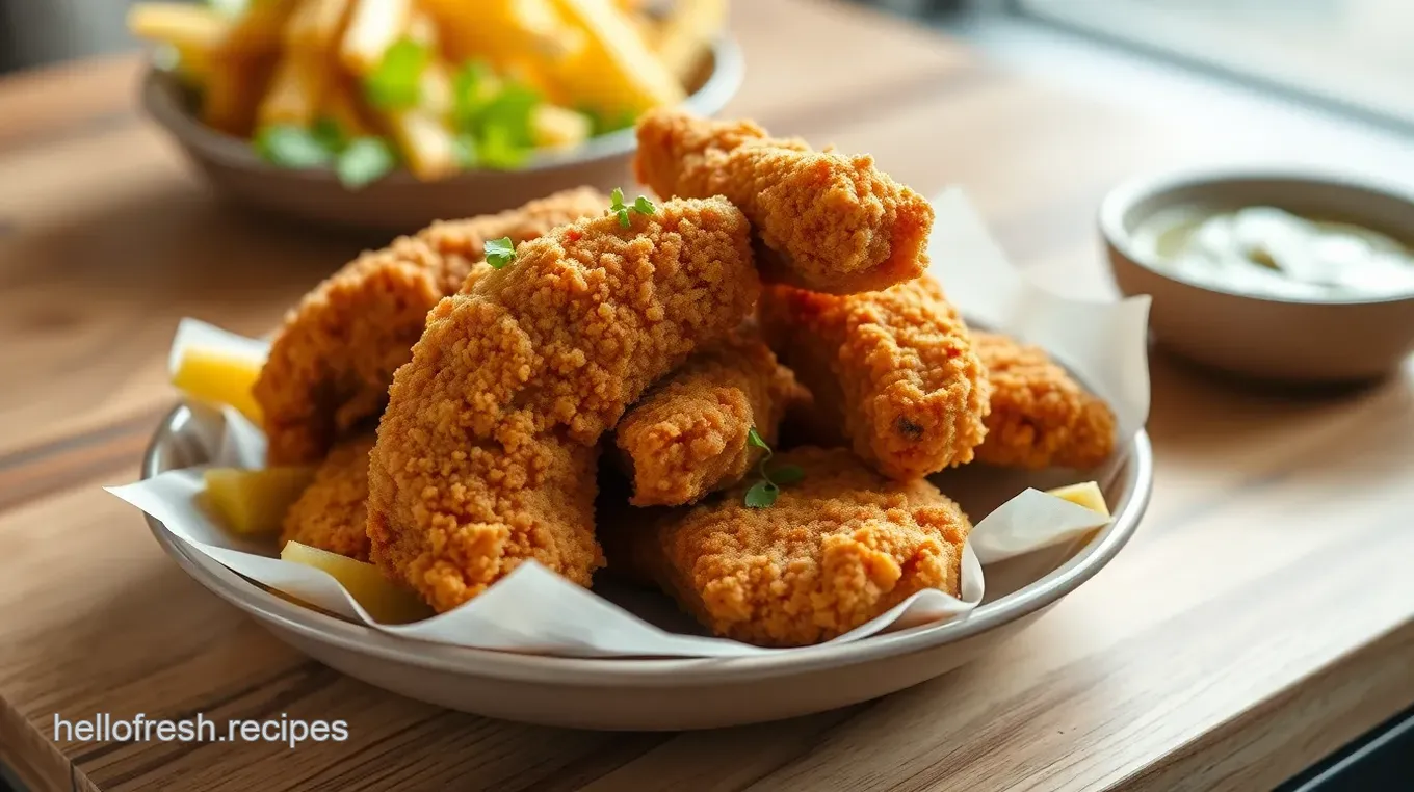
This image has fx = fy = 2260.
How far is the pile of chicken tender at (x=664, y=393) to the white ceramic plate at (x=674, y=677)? roughly 7.8 centimeters
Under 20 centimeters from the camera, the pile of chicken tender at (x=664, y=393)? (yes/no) No.
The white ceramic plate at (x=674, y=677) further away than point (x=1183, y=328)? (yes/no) No.
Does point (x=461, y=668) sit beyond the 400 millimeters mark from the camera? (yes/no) Yes.
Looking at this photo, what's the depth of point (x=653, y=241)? 53.8 centimeters, roughly.
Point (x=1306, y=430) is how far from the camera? The camera is 70.2 centimeters from point (x=1306, y=430).
